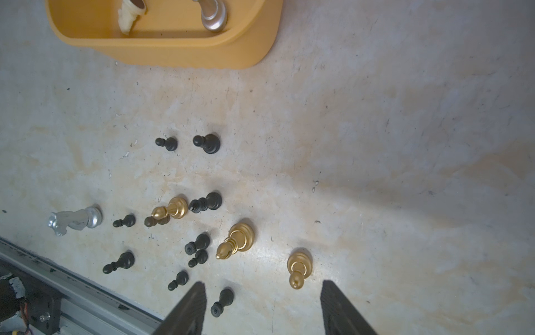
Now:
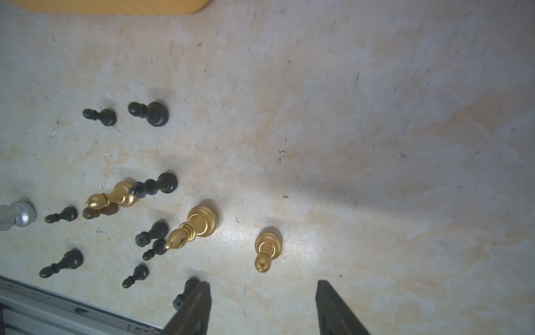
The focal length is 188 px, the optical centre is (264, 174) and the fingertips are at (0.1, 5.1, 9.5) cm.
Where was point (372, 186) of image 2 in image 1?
[401, 218]
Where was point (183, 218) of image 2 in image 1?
[224, 232]
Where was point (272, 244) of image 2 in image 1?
[304, 264]
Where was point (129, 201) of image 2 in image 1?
[181, 214]
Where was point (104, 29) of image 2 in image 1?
[177, 76]
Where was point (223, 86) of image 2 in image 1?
[268, 123]
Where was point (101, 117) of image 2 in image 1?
[167, 144]
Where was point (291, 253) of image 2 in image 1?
[320, 275]
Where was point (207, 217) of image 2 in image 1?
[246, 234]
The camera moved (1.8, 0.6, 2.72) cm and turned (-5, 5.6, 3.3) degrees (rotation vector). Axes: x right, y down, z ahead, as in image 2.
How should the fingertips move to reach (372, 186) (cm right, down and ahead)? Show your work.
Same point in image 1: (401, 218)
Lens distortion: small
Corrected for the turn = (401, 218) rotated by (5, -5.6, -3.3) degrees = (375, 192)
Shift in y = 192 - 186 = 6 px, too small to triangulate
Estimated depth ≈ 15.9 cm
Right of the camera = (x - centre x) * depth / focal length = (372 - 264) * 15.9 / 188 = 9.1 cm
Down from the camera = (y - centre y) * depth / focal length = (186 - 174) * 15.9 / 188 = 1.0 cm
From the fingertips = (right, down, depth) - fingertips = (9.1, 1.0, 15.9) - (0.1, 5.1, 9.5) = (9.0, -4.1, 6.4) cm
Would closing now pinch that exact spot? no
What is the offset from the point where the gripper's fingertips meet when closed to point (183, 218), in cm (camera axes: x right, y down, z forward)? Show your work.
Same point in image 1: (224, 232)
Lens distortion: small
Corrected for the turn = (224, 232) rotated by (5, -5.6, -3.3) degrees = (208, 218)
Shift in x = 208 - 183 = 25 px
Pixels from centre = 208 - 264 = -56 px
Depth = (focal length * move right - pixels from centre * move ahead) / shift = (188 * 1.8 - (-56) * 2.72) / 25 = (338.4 - (-152.32)) / 25 = 490.72 / 25 = 19.6 cm
Right of the camera ≈ -8.4 cm
Down from the camera ≈ 4.2 cm
From the fingertips = (right, down, depth) - fingertips = (-8.4, 4.2, 19.6) - (0.1, 5.1, 9.5) = (-8.5, -0.9, 10.1) cm
Would closing now pinch that exact spot? no
